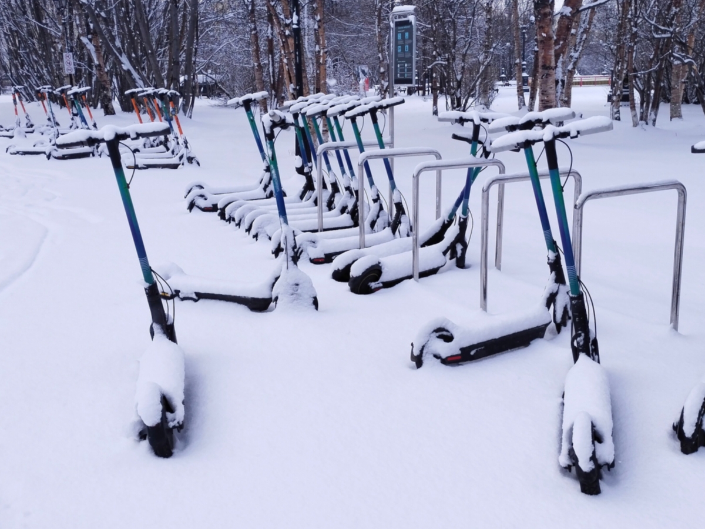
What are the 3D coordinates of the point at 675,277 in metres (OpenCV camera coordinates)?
(1.45, 0.06, 3.04)

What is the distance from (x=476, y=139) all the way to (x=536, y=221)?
1.92 metres

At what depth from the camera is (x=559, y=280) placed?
313 centimetres

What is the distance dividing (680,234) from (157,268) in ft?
9.13

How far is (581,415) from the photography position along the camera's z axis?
219 cm

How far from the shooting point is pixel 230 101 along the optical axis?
6295mm

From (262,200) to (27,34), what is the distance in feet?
74.6

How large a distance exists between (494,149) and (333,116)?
317cm

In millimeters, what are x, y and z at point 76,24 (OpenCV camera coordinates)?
(-8587, -7463, 21588)

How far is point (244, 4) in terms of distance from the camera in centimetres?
1767

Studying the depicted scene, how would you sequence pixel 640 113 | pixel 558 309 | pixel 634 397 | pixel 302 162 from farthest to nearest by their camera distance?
pixel 640 113 > pixel 302 162 > pixel 558 309 > pixel 634 397

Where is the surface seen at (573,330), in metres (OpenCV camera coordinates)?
(0.87, 0.26, 2.69)

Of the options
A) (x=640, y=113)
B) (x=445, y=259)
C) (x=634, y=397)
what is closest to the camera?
(x=634, y=397)

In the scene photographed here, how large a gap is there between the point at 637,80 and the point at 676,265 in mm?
14331

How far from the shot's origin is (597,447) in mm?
2141

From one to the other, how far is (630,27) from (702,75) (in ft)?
6.93

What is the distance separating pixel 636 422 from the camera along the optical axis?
2.46 m

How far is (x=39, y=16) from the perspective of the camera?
69.0 ft

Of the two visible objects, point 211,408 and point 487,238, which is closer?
point 211,408

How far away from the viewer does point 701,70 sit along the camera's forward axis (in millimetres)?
12424

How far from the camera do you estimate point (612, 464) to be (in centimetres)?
218

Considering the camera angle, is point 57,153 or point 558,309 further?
point 57,153

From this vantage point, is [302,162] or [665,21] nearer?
[302,162]
